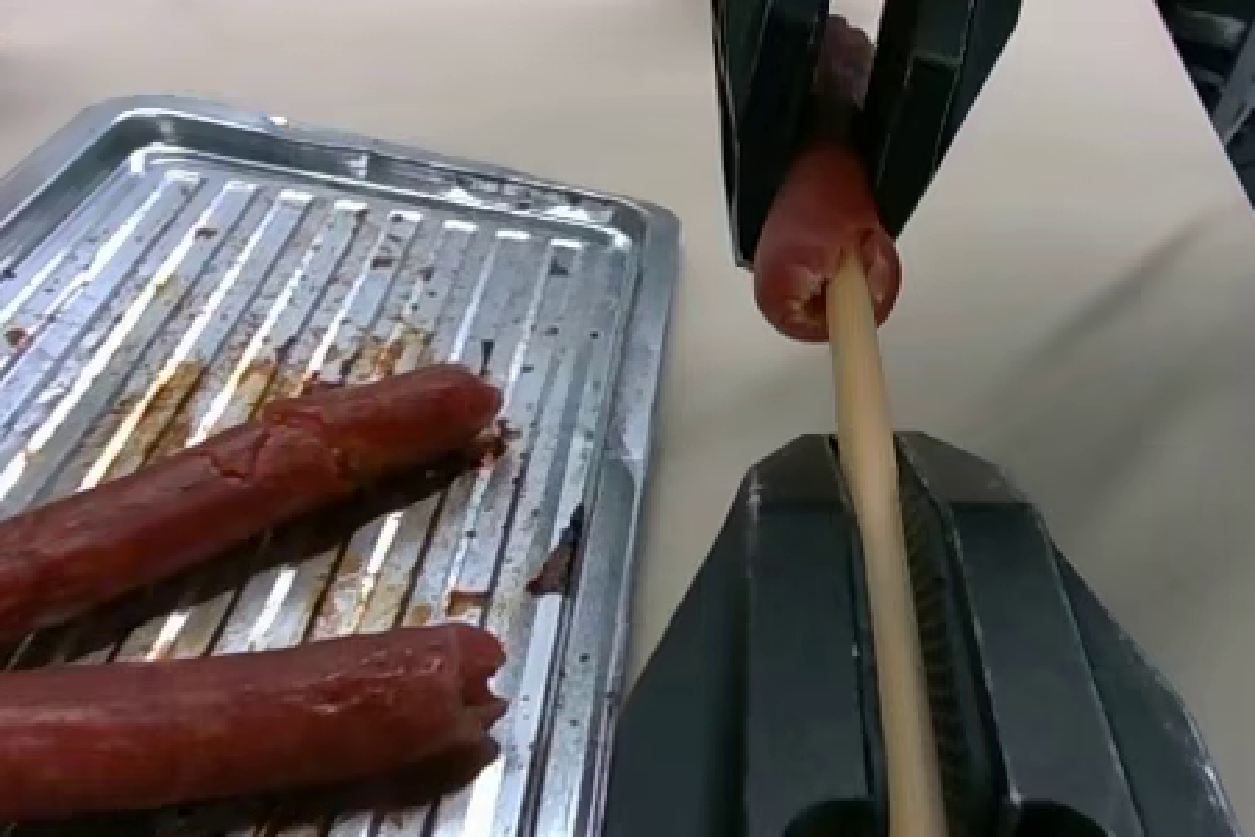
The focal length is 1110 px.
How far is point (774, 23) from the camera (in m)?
0.13
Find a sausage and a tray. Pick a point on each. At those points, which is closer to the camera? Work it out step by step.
Sausage: at (34, 568), depth ≈ 15.5 cm
Tray: at (187, 262), depth ≈ 23.2 cm
Comparison: 15.5 < 23.2
Closer: sausage
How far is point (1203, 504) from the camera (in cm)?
22.9
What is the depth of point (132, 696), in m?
0.14
